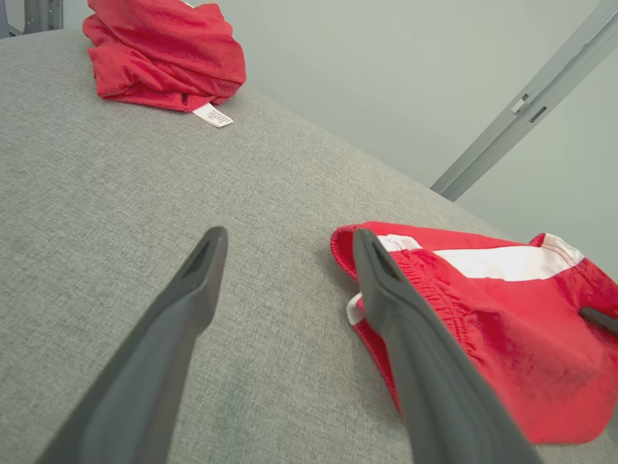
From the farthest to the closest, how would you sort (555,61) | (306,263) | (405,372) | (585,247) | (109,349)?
(585,247) > (555,61) > (306,263) > (109,349) > (405,372)

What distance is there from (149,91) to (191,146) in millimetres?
71

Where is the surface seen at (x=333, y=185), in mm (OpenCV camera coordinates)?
(23, -45, 306)

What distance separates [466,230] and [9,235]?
0.414m

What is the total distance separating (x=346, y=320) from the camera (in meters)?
0.207

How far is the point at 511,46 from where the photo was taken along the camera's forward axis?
0.562m

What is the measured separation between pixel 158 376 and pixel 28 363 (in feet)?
0.359

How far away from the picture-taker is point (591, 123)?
0.619 m

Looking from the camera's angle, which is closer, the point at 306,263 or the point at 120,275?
the point at 120,275

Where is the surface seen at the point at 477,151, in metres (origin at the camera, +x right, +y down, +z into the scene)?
(0.352, -0.171, 0.687)

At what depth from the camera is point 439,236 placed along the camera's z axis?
295 mm

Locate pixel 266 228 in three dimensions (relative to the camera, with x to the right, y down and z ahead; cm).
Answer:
(-3.1, -0.3, 22.6)

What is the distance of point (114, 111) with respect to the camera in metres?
0.237

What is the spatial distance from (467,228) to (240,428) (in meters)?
0.342

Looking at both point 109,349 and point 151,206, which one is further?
point 151,206

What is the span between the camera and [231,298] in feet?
0.589

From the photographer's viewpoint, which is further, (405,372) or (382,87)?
(382,87)

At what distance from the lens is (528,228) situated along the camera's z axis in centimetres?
77.6

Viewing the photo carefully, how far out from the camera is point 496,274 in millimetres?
301

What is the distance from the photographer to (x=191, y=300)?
0.250 feet

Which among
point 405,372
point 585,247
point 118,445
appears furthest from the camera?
point 585,247

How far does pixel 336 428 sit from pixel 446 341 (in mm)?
122

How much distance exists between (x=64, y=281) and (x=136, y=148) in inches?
4.56
